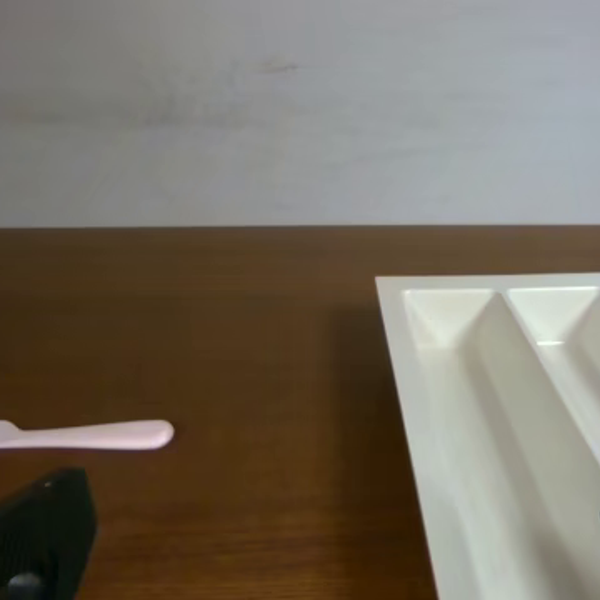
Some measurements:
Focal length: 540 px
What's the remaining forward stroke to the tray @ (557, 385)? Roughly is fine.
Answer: Around 19 cm forward.
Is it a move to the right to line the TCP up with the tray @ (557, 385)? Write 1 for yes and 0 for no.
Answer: 1
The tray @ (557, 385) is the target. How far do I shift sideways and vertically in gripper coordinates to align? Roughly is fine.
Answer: Move the gripper 12 cm right and 11 cm down.
